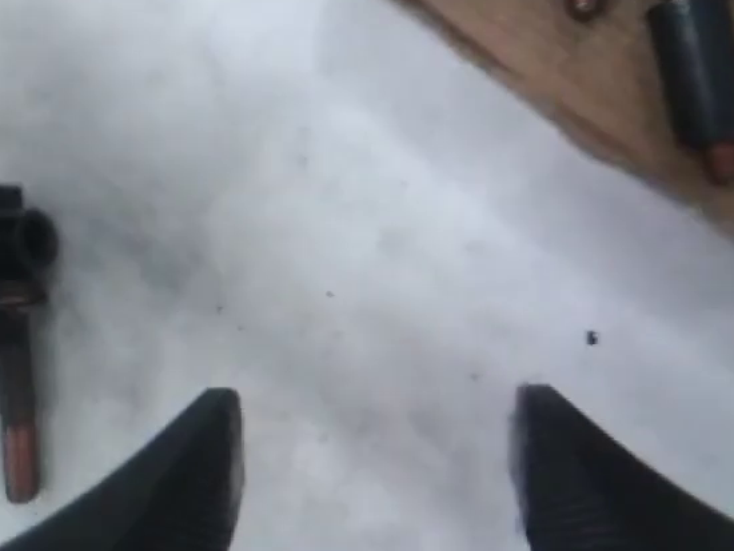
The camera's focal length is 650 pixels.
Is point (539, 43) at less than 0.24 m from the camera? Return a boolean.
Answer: True
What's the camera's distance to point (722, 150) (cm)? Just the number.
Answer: 16
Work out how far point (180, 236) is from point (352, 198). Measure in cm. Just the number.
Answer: 5
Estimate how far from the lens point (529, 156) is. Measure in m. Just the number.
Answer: 0.17
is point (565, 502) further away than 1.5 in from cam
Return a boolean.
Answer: True
